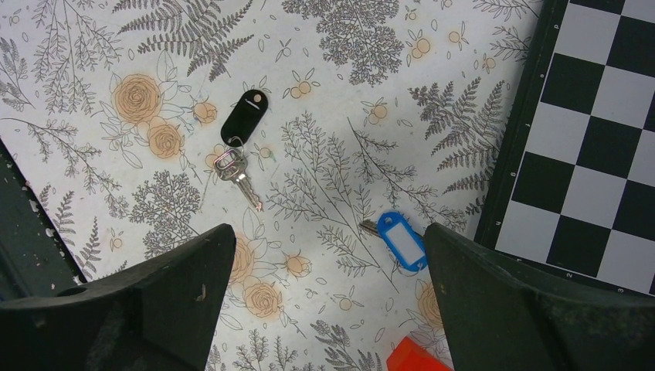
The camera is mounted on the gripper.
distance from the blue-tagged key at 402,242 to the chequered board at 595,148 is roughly 15 centimetres
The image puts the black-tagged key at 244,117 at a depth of 26 centimetres.
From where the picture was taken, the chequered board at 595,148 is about 23 centimetres away.
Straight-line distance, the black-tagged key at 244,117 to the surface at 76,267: 18 centimetres.
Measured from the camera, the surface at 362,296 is 26 centimetres away.
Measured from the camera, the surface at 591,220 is 23 centimetres away.
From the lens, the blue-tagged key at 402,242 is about 25 centimetres away.
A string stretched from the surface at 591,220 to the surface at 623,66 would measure 11 centimetres.
